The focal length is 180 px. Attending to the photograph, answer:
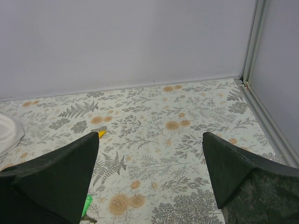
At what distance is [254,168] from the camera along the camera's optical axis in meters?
0.08

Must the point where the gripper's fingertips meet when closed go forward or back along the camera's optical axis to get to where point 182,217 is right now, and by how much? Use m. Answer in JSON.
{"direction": "forward", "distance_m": 0.210}

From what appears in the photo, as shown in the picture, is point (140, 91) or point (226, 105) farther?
point (140, 91)

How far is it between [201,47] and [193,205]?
1.720ft

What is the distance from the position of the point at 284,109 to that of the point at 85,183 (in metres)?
0.55

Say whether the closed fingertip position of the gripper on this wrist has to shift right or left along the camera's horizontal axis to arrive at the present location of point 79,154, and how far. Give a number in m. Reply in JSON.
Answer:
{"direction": "left", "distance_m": 0.043}

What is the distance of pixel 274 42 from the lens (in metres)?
0.51

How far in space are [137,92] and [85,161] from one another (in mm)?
615

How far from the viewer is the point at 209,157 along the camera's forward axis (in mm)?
133

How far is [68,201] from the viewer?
97 mm

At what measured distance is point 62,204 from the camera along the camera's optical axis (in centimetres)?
9.0

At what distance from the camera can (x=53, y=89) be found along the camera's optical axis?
0.80 meters

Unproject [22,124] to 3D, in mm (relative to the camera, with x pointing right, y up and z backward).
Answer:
(-476, -38, -670)

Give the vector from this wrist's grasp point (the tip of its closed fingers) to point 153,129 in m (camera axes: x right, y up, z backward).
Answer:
(0.008, -0.027, -0.406)

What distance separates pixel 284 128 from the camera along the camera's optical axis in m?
0.49

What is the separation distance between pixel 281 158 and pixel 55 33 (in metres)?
0.78

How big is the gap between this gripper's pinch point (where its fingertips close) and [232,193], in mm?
74

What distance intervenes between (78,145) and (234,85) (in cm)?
65.7

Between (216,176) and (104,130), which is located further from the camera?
(104,130)

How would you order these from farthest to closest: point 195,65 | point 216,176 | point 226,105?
point 195,65
point 226,105
point 216,176

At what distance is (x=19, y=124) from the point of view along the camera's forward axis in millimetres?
627

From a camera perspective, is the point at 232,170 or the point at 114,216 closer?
the point at 232,170

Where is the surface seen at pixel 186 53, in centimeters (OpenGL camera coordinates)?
(13.1, 22.3, -67.6)

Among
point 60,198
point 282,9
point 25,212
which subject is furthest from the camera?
point 282,9

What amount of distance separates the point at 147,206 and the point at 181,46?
1.745 ft

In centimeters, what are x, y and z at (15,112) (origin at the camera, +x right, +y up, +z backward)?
(-55.7, 0.6, -74.0)

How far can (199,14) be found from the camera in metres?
0.59
